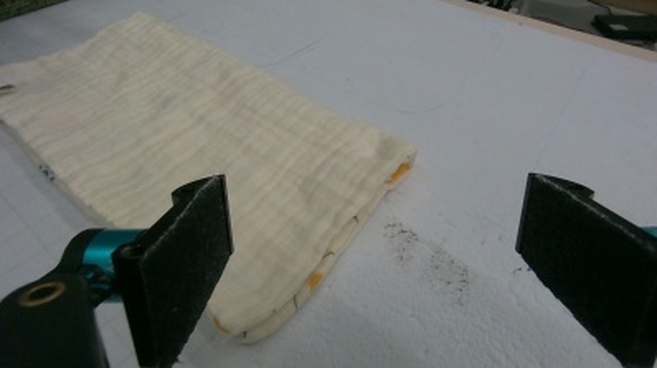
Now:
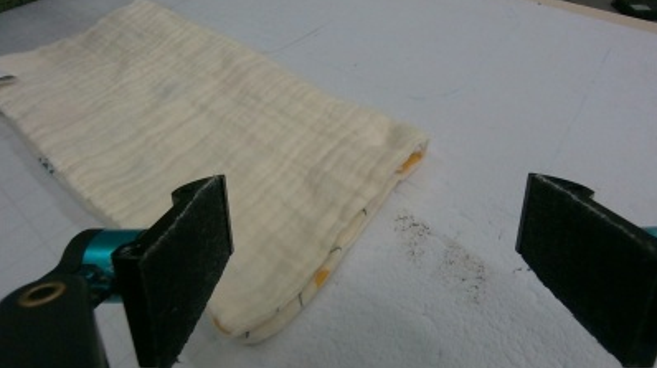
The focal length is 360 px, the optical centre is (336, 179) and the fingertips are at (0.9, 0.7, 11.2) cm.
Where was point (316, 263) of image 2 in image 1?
[310, 267]
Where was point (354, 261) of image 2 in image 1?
[345, 265]
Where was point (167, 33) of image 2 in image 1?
[165, 46]
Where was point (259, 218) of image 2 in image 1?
[256, 224]
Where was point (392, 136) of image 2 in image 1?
[382, 148]
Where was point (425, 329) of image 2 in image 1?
[412, 329]
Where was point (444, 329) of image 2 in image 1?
[431, 329]
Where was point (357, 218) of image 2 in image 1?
[349, 225]
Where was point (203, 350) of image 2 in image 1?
[202, 350]
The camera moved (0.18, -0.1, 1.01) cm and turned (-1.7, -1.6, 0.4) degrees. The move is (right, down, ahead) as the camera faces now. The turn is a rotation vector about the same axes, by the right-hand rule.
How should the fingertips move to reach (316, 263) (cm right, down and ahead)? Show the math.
Match in image 1: (310, 267)
Lens distortion: small
Corrected for the turn = (310, 267) rotated by (1.7, 1.6, -0.4) degrees = (321, 256)
Shift in y = 256 − 263 = -7 px, too small to triangulate
Depth by eye ≈ 16.0 cm
Right of the camera = (x − centre x) × depth / focal length = (316 − 336) × 16.0 / 360 = -0.9 cm
Down from the camera = (y − centre y) × depth / focal length = (263 − 179) × 16.0 / 360 = 3.7 cm
Offset = (right, down, depth) − fingertips = (-0.9, 3.7, 16.0) − (0.9, 0.7, 11.2) = (-1.8, 3.0, 4.8) cm
Between the fingers? no
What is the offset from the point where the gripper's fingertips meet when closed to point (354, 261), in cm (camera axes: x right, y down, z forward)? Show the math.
Match in image 1: (345, 265)
Lens distortion: small
Corrected for the turn = (345, 265) rotated by (1.7, 1.6, -0.4) degrees = (356, 254)
Shift in y = 254 − 261 = -7 px, too small to triangulate
Depth by eye ≈ 16.2 cm
Right of the camera = (x − centre x) × depth / focal length = (354 − 336) × 16.2 / 360 = 0.8 cm
Down from the camera = (y − centre y) × depth / focal length = (261 − 179) × 16.2 / 360 = 3.7 cm
Offset = (right, down, depth) − fingertips = (0.8, 3.7, 16.2) − (0.9, 0.7, 11.2) = (-0.1, 3.0, 5.0) cm
Between the fingers? no
